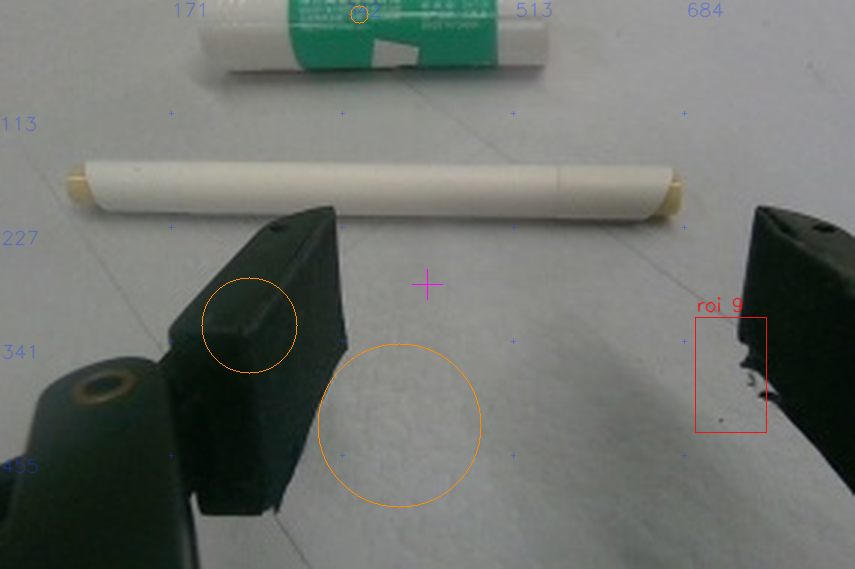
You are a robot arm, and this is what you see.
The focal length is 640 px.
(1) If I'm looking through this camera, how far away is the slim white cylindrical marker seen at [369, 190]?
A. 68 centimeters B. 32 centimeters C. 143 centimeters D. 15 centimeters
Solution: D.
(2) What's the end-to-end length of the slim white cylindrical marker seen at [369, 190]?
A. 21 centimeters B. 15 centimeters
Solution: B.
